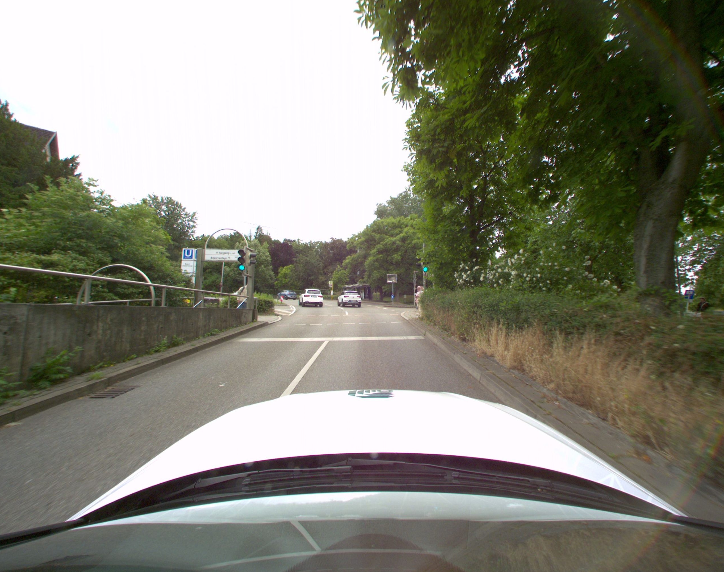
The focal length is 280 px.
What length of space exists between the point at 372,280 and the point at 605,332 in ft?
115

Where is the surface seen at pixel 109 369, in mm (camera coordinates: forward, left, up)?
(4771, 4286, -1403)

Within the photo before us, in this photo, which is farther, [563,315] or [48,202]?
[48,202]

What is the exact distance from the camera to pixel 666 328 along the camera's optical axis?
8.01ft

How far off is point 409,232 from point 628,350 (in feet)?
101

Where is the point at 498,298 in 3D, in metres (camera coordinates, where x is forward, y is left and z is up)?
(5.36, -2.69, -0.24)

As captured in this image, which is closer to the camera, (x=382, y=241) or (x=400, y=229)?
(x=400, y=229)

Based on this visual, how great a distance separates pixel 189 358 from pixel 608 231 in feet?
28.3

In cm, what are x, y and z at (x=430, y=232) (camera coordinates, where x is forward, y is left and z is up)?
(1007, -253, 194)

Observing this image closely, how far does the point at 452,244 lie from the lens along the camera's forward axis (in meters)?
10.2

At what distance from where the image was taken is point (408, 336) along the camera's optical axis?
849cm

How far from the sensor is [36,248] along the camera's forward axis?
7.51 metres

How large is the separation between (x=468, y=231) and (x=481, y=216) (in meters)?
1.00

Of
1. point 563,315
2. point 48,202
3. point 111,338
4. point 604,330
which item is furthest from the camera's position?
point 48,202

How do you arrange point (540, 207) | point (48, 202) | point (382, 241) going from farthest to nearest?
point (382, 241)
point (48, 202)
point (540, 207)

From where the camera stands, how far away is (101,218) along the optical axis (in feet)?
26.8

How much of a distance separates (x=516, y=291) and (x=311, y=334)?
6256mm

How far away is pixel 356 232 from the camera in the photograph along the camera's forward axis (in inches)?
1411

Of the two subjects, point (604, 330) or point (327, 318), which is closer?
point (604, 330)

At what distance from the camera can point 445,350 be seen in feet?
21.0

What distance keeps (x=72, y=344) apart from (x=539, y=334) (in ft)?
24.0

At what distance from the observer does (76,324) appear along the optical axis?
14.7 ft

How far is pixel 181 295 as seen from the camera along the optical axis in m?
11.4
